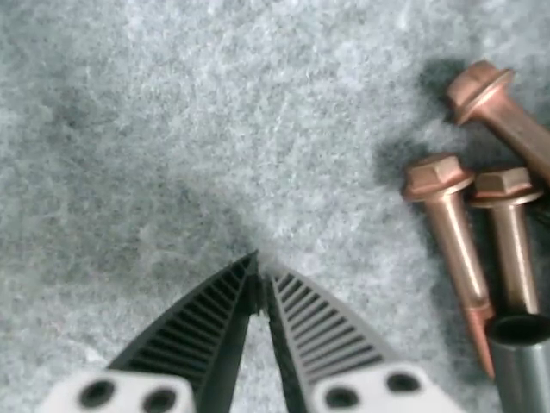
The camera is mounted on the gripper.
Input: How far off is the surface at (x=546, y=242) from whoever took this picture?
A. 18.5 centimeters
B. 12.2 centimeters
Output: B
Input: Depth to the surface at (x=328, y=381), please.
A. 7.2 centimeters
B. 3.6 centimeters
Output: A
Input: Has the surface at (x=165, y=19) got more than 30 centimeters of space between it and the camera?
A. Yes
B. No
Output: B
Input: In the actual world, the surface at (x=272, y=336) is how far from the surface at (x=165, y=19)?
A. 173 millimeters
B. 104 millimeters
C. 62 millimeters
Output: B
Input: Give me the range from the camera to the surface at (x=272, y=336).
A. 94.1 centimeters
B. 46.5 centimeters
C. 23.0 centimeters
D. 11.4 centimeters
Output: D
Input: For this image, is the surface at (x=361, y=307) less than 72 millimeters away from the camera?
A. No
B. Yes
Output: A
